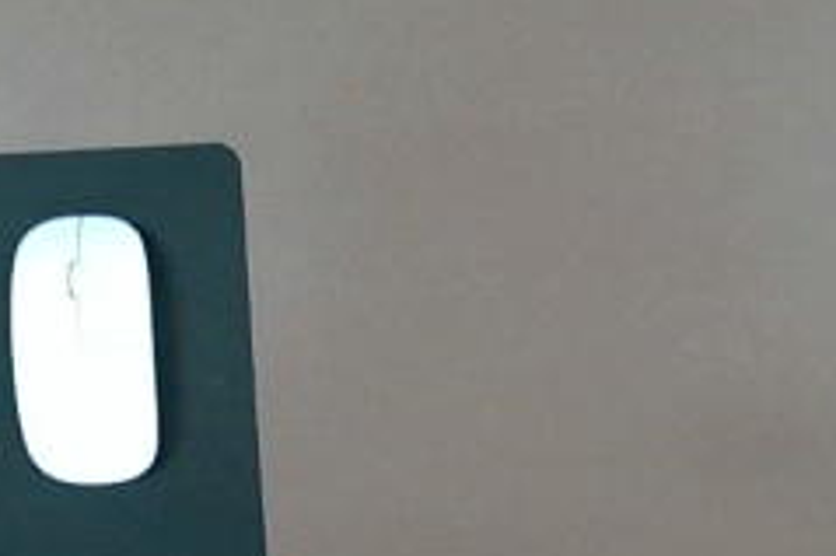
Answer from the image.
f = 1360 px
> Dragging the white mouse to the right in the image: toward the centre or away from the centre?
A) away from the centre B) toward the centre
B) toward the centre
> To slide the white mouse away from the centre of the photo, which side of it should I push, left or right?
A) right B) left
A) right
